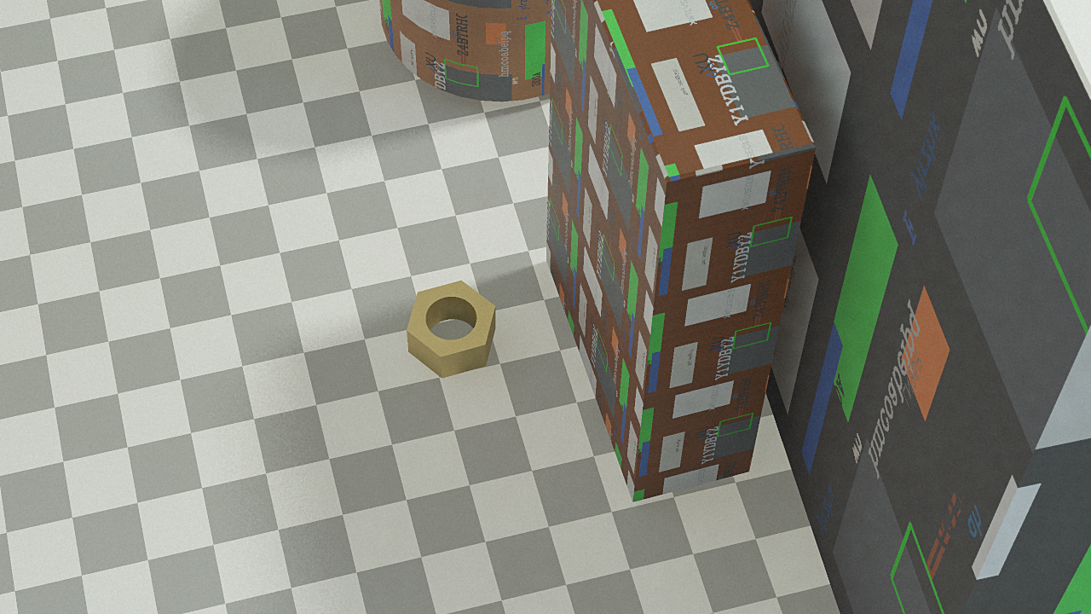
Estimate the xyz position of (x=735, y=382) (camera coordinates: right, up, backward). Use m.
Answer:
(0.055, -0.022, -0.584)

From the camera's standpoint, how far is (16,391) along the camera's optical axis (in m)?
0.650

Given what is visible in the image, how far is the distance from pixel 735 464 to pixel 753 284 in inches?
4.08

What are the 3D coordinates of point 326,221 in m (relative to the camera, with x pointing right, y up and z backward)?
(-0.074, 0.029, -0.687)

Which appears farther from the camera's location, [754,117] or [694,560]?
[694,560]

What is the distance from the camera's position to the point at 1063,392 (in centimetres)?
40.5

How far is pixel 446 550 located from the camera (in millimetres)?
622

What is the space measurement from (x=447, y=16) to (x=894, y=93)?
9.38 inches

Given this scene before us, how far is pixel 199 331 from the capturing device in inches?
26.09

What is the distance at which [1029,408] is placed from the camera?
0.423m

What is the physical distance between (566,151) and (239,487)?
147mm

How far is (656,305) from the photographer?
0.536 m

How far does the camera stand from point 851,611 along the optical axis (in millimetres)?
598

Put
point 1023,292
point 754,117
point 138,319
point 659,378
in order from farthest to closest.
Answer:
1. point 138,319
2. point 659,378
3. point 754,117
4. point 1023,292

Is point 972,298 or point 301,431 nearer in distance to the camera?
point 972,298

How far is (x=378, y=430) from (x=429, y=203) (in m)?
0.089

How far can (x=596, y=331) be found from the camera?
62.2 cm
